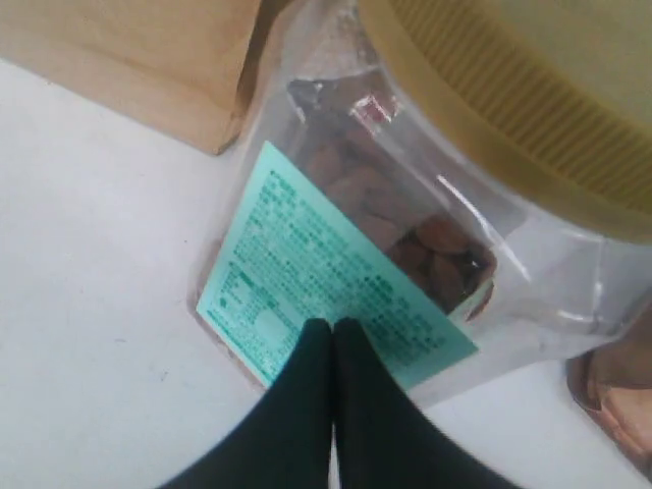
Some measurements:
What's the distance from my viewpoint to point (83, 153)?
About 8.5 inches.
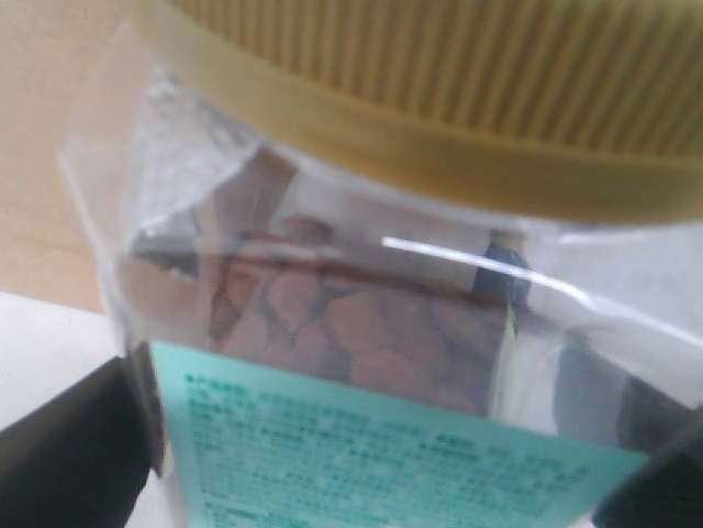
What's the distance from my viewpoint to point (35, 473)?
About 3.0 inches.
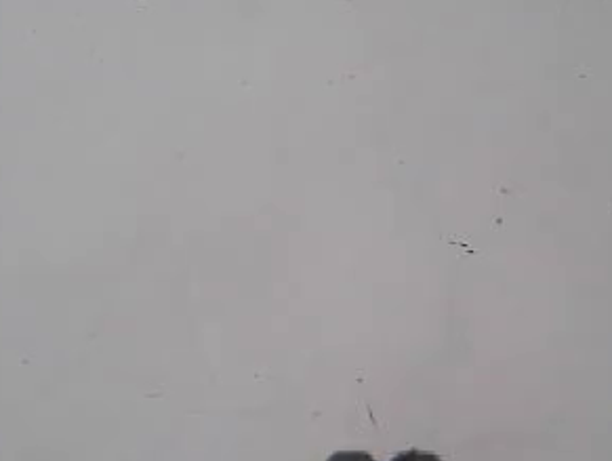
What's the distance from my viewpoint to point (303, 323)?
About 11.9 inches.
